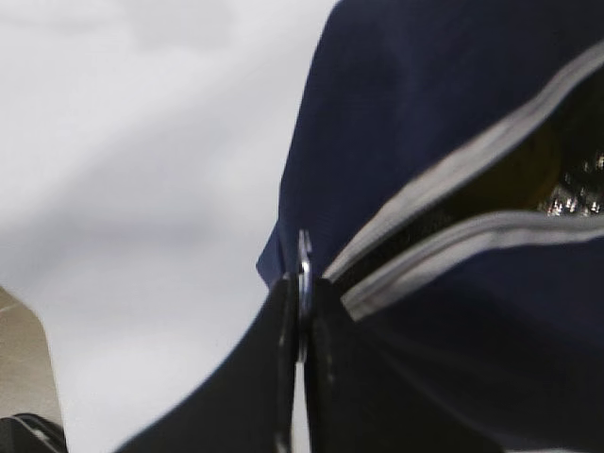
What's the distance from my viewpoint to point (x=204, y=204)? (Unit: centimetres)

33.3 cm or so.

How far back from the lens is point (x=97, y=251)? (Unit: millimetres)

That's 308 mm.

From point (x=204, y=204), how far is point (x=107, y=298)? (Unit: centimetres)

Around 8.9 cm.

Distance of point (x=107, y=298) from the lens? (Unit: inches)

Roughly 11.5 in from the viewpoint.

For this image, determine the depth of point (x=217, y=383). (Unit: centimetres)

Maybe 7.3 cm.

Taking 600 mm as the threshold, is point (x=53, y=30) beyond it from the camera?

no

